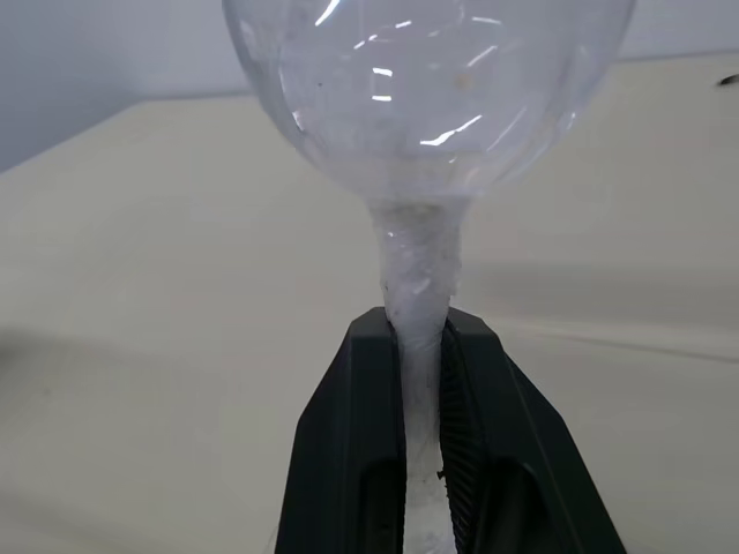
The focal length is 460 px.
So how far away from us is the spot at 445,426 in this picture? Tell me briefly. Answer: About 7.5 cm.
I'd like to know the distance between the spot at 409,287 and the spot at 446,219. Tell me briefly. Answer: I'd say 1.5 cm.
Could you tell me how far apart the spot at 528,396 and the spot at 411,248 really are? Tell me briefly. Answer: The distance is about 3.1 cm.
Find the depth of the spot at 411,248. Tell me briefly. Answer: The spot at 411,248 sits about 8.0 cm away.
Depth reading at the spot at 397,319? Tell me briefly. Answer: The camera is 8.0 cm from the spot at 397,319.
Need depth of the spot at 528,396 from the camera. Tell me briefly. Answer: Maybe 6.7 cm.
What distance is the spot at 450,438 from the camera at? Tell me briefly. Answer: 7.2 cm.
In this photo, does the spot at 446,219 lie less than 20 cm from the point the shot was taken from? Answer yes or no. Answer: Yes
